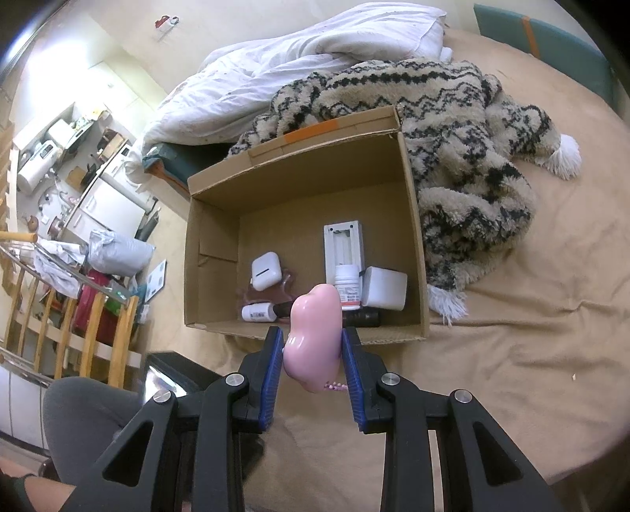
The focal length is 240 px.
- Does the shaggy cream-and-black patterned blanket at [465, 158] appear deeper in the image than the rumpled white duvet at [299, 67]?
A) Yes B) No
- B
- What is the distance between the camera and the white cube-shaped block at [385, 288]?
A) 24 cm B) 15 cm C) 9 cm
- A
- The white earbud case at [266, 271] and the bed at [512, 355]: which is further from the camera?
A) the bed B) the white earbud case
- B
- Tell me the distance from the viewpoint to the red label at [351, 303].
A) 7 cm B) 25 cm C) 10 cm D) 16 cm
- B
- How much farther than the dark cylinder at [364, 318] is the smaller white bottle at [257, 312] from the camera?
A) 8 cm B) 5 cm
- A
